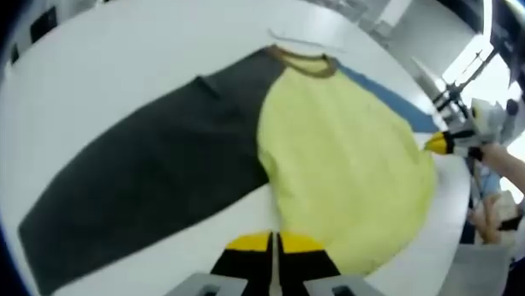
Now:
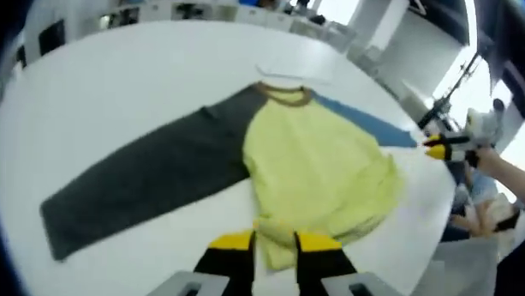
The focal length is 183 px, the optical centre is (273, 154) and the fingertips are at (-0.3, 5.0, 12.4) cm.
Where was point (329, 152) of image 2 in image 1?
[365, 139]
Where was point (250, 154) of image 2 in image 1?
[267, 145]
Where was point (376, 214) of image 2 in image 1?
[415, 221]
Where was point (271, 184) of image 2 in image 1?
[296, 190]
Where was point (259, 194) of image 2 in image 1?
[283, 210]
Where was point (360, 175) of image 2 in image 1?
[399, 170]
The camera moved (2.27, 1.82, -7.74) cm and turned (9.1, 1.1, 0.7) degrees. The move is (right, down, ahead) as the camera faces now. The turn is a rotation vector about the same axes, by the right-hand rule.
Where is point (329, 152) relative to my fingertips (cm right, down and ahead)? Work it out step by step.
Match in image 1: (365, 139)
Lens distortion: too large to triangulate
Estimated depth: about 30.2 cm
Right of the camera: about 9.5 cm
Down from the camera: about -0.4 cm
From the fingertips = (right, down, depth) - fingertips = (9.5, -0.4, 30.2) - (-0.3, 5.0, 12.4) = (9.8, -5.4, 17.8) cm
If I closed now, would that point be between the fingertips? no
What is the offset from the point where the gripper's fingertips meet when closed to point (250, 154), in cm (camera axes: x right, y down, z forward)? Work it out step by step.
Match in image 1: (267, 145)
Lens distortion: small
Corrected for the turn = (267, 145) rotated by (-9.1, -1.1, -0.7) degrees = (264, 174)
Parallax in y = 174 - 154 = 20 px
Pixels from centre = 174 - 154 = 20 px
Depth = (focal length * move down - pixels from centre * move ahead) / parallax = (183 * 1.82 - 20 * (-7.74)) / 20 = (333.06 - (-154.8)) / 20 = 487.86 / 20 = 24.4 cm
Right of the camera = (x - centre x) * depth / focal length = (250 - 273) * 24.4 / 183 = -3.1 cm
Down from the camera = (y - centre y) * depth / focal length = (154 - 154) * 24.4 / 183 = 0.0 cm
From the fingertips = (right, down, depth) - fingertips = (-3.1, 0.0, 24.4) - (-0.3, 5.0, 12.4) = (-2.8, -5.0, 12.0) cm
If I closed now, would that point be between the fingertips? no
